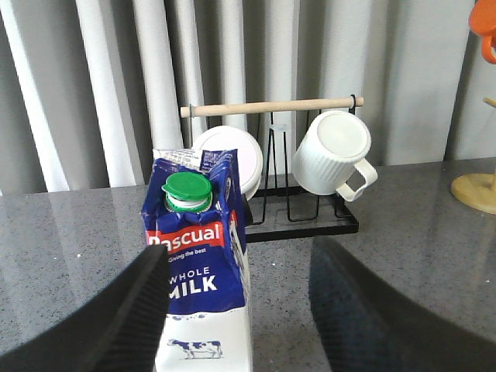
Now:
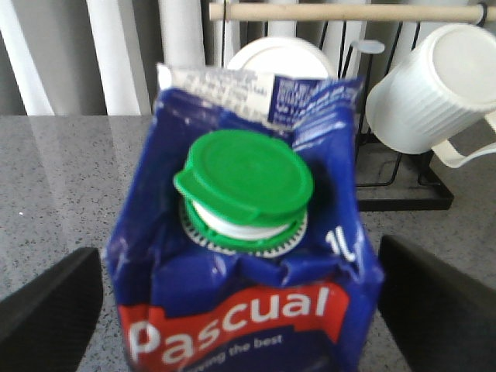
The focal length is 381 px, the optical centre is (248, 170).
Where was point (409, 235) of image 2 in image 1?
hidden
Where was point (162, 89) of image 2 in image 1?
[155, 159]
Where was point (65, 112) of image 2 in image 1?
[78, 188]
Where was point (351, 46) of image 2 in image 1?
[270, 128]
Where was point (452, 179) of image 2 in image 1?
[363, 213]
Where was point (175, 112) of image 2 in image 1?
[161, 167]
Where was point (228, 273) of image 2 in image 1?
[181, 218]
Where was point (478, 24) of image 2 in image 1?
[351, 108]
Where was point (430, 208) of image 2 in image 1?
[344, 232]
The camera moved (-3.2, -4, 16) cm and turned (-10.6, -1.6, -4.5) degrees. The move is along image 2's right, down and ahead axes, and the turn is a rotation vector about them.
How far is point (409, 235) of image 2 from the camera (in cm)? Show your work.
In image 1: hidden, so can't triangulate
Estimated depth ~ 34.2 cm
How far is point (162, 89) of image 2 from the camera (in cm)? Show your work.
In image 1: (155, 159)
Lens distortion: small
Corrected for the turn = (155, 159) rotated by (10.6, 1.6, 4.5) degrees = (168, 81)
Shift in y = 81 - 89 = -8 px, too small to triangulate
Estimated depth ~ 10.8 cm
